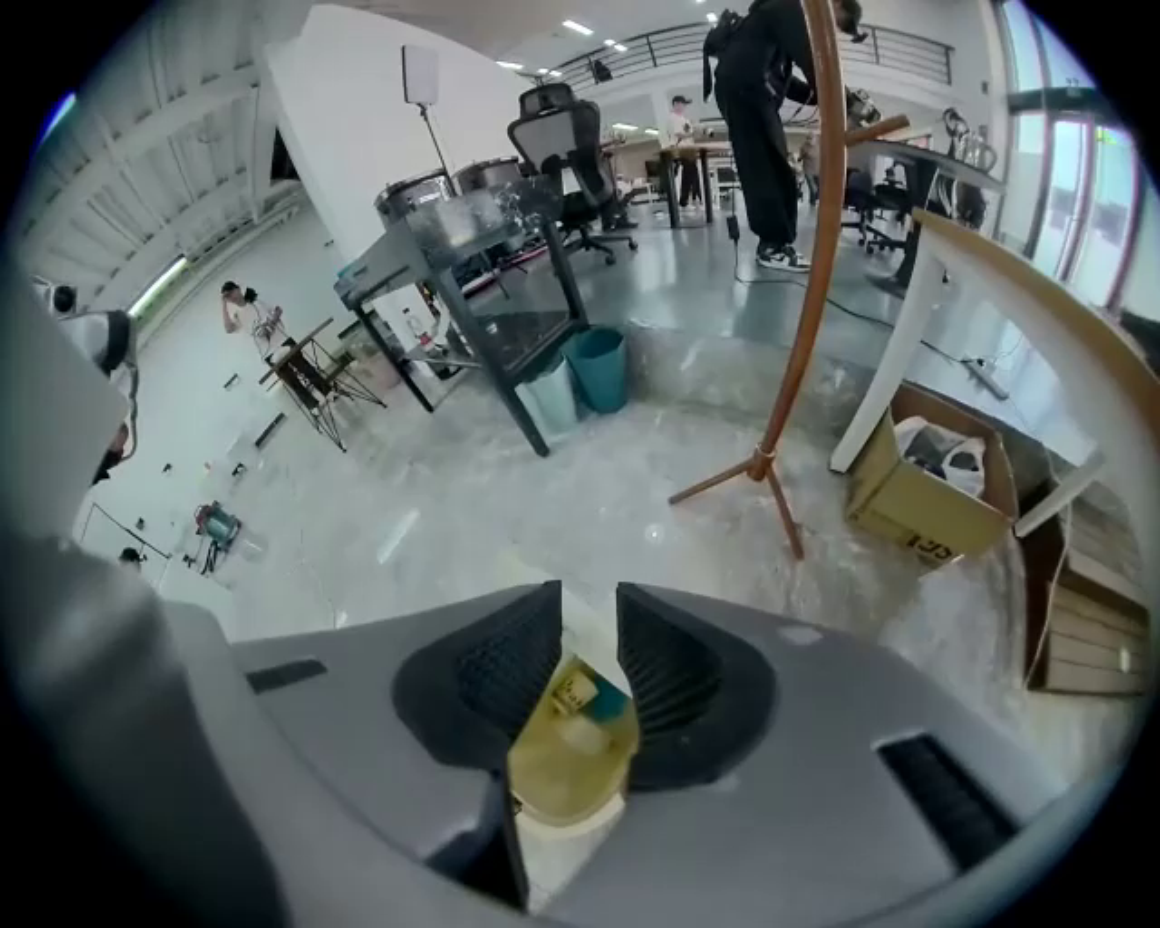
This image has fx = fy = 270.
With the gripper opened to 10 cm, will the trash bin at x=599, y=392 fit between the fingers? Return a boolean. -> false
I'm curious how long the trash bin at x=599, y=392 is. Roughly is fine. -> 34 cm
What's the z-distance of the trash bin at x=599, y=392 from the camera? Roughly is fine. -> 102 cm
